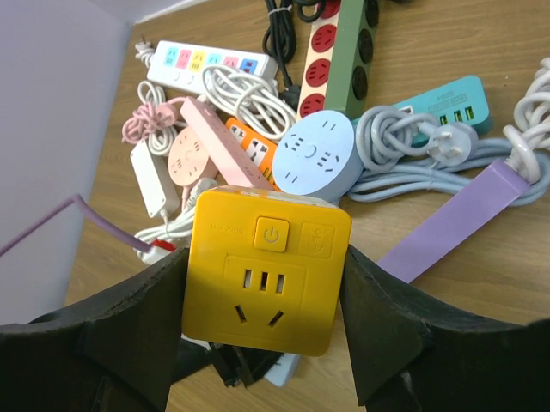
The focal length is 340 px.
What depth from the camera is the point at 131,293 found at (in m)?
0.09

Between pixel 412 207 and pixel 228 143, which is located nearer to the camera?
pixel 412 207

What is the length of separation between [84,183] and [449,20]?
81.1 cm

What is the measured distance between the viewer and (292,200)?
0.444 feet

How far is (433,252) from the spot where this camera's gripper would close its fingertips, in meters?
0.20

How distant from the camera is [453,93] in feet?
1.02

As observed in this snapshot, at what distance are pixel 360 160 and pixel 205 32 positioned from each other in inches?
17.68

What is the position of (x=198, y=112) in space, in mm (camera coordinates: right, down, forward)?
(-105, -130, 460)

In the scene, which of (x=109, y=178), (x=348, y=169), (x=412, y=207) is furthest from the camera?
(x=109, y=178)

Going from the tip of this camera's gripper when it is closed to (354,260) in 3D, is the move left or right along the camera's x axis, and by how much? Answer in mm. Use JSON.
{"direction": "right", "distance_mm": 33}

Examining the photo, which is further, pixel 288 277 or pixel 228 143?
pixel 228 143

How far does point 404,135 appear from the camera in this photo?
0.31 m

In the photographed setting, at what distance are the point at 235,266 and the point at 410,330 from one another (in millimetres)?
73

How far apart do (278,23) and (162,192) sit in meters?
0.31

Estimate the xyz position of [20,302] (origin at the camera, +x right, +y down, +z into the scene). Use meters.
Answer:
(-0.581, 0.213, 0.761)

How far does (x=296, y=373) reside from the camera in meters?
0.38

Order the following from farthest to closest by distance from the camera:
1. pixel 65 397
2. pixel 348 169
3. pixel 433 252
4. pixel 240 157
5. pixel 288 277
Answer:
1. pixel 240 157
2. pixel 348 169
3. pixel 433 252
4. pixel 288 277
5. pixel 65 397

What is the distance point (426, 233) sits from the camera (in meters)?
0.29

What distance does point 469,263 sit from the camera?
0.31 meters

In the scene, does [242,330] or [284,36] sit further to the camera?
[284,36]

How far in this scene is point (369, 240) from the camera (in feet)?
1.21

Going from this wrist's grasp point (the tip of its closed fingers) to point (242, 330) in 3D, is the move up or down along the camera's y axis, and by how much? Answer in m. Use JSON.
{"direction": "down", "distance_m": 0.027}

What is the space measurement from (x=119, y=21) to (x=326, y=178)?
77.6 centimetres

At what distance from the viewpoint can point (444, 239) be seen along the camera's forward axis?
27.9 centimetres

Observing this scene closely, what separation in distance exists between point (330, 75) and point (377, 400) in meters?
0.35

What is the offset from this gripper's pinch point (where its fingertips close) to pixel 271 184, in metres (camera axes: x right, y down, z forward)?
(-0.002, -0.048, 0.269)

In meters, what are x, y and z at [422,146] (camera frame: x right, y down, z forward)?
(0.139, -0.060, 0.323)
